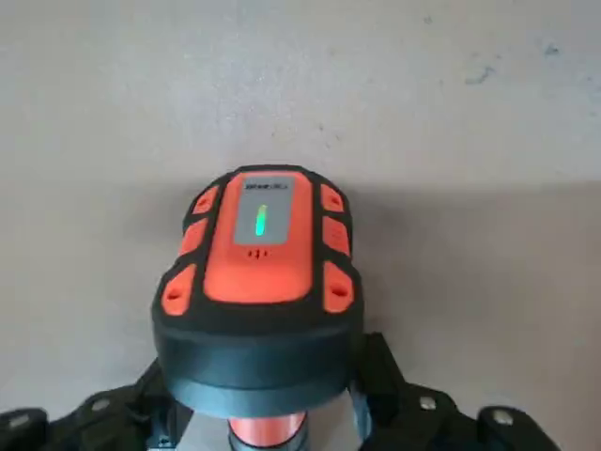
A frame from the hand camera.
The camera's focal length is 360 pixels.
[request] Could you estimate how far the spot at (116, 185) is from the camera (cm)? Leave out the unit.
[reply] 18.1
[request] How far away from the viewer does the spot at (22, 277) sit (cm)? Leave out the unit.
[reply] 19.0
[request] How far away does the spot at (520, 117) sit from the point where this was shot (cm)? Leave out the unit.
[reply] 17.7
